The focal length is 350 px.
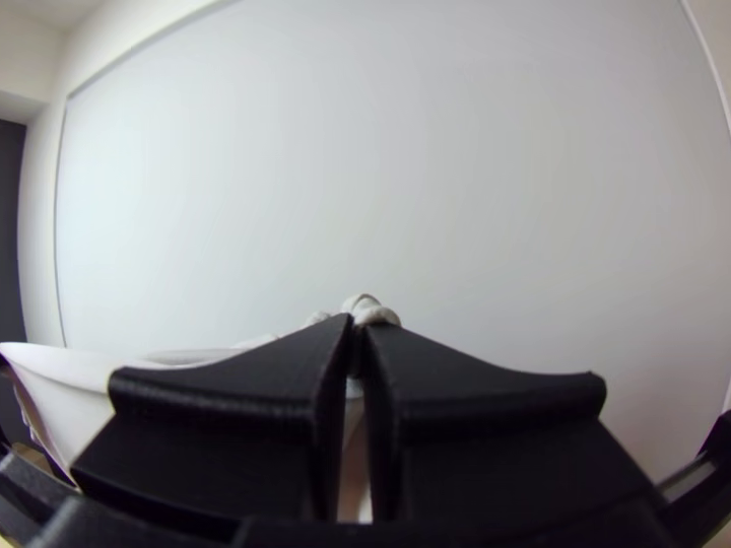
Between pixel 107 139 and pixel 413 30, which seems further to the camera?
pixel 107 139

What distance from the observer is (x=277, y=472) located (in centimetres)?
3.6

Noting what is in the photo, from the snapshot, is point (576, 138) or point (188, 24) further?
point (188, 24)

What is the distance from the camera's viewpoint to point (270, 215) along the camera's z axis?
23.36 inches

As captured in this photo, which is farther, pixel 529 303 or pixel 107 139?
pixel 107 139

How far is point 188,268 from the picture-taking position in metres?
0.65

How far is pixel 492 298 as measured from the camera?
0.51 meters

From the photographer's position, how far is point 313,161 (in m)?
0.57

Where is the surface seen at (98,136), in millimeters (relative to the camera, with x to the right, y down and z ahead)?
(-763, -366, 721)

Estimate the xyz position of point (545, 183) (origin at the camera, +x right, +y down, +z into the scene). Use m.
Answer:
(0.283, -0.134, 0.480)

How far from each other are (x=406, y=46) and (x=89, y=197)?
90.1 cm

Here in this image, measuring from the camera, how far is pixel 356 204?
1.816 ft

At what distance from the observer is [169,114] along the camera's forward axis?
64.6cm

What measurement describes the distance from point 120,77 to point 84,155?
257mm

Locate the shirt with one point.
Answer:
[370, 307]

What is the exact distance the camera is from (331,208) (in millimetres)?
564

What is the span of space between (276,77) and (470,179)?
41.1cm

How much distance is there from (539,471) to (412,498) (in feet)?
0.05
